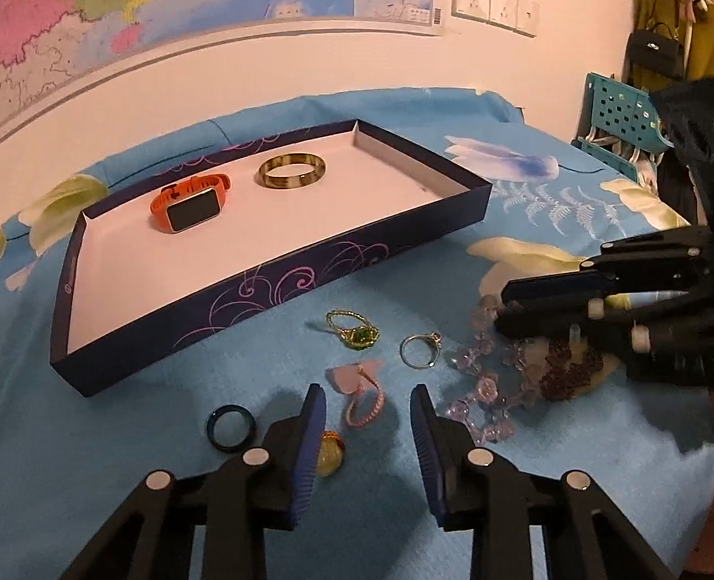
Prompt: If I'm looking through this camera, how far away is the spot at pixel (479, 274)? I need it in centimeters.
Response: 19.6 centimeters

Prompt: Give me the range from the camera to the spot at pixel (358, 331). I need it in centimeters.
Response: 16.2 centimeters

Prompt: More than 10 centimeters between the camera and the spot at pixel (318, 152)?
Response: yes

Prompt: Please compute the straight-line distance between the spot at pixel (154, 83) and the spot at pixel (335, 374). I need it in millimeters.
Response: 360 millimeters

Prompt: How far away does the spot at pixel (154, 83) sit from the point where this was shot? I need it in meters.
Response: 0.261 meters

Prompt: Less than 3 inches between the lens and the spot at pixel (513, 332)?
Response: no

